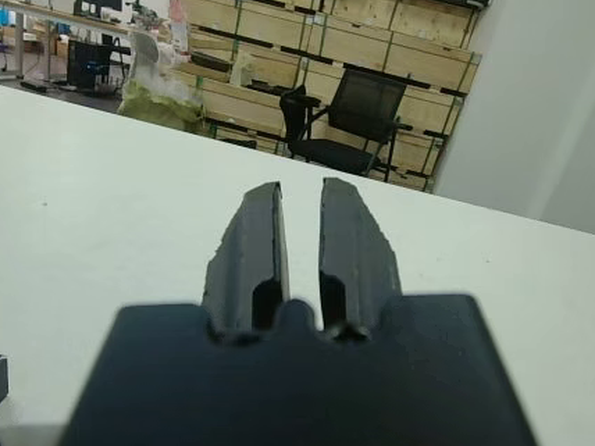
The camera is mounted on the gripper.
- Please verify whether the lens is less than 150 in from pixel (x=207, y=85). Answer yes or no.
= yes
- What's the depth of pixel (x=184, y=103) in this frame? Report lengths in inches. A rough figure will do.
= 90
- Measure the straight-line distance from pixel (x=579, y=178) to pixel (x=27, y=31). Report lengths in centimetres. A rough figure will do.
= 411
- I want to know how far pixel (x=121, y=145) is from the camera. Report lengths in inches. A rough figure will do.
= 22
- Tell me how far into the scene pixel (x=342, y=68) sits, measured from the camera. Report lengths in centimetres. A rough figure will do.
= 247
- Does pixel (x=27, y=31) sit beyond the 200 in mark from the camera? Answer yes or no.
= no
